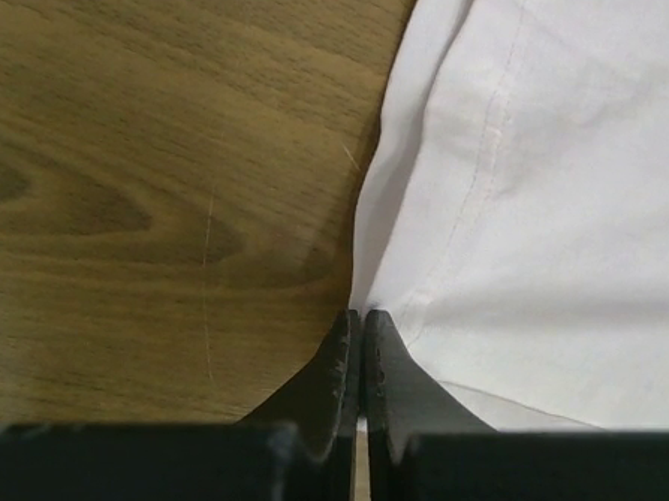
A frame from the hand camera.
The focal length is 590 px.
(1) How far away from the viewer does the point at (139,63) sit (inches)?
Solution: About 5.6 in
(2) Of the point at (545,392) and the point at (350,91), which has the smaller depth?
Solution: The point at (350,91)
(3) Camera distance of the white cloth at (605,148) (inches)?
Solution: About 7.5 in
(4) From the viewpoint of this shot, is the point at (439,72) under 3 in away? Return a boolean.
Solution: False
